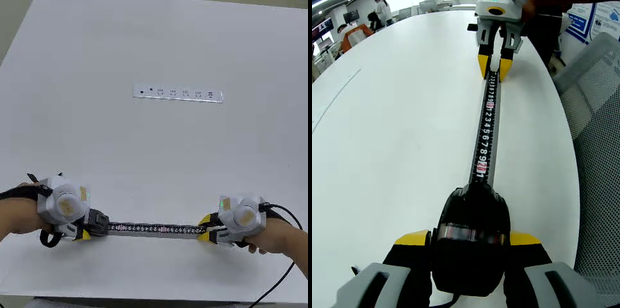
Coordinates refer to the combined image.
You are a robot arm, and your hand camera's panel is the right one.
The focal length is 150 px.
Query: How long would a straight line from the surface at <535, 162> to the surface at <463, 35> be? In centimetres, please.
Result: The segment joining the surface at <535, 162> and the surface at <463, 35> has a length of 53.2 centimeters.
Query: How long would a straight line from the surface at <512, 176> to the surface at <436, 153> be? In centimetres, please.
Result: The segment joining the surface at <512, 176> and the surface at <436, 153> has a length of 10.0 centimeters.
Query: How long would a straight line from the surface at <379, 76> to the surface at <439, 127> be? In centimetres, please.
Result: The segment joining the surface at <379, 76> and the surface at <439, 127> has a length of 28.1 centimeters.
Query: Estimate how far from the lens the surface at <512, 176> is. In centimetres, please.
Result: The surface at <512, 176> sits 16.9 centimeters from the camera.
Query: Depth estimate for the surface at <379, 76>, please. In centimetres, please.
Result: In camera coordinates, the surface at <379, 76> has a depth of 31.2 centimeters.
